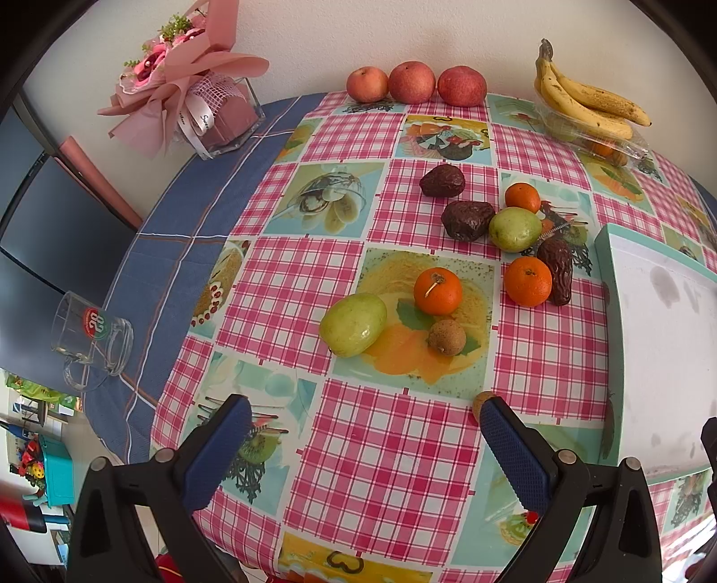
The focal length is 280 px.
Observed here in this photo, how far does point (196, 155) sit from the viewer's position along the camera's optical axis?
412 millimetres

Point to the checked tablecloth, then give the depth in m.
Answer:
(381,448), 0.170 m

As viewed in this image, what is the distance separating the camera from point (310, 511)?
6.15 inches

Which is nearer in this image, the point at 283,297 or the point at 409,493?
the point at 409,493

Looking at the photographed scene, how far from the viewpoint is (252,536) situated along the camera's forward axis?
0.496 ft

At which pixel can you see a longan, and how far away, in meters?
(446, 337), 0.172 meters

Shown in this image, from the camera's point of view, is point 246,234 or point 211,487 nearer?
point 211,487

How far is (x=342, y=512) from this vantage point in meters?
0.153

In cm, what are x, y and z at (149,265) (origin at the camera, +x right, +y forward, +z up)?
(-31.0, 30.6, 7.3)

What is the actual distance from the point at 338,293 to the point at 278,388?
3.54 inches

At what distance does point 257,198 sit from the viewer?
29.5 centimetres

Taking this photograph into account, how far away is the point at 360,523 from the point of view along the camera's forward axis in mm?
148

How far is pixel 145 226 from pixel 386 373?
476 millimetres

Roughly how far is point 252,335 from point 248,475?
0.117 m

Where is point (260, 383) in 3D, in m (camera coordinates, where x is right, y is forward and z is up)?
(-0.083, 0.206, -0.054)

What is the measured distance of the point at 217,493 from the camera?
17.0 centimetres

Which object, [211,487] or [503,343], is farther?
[503,343]

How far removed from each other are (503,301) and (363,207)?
15.5cm

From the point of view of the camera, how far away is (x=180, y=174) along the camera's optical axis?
15.52 inches
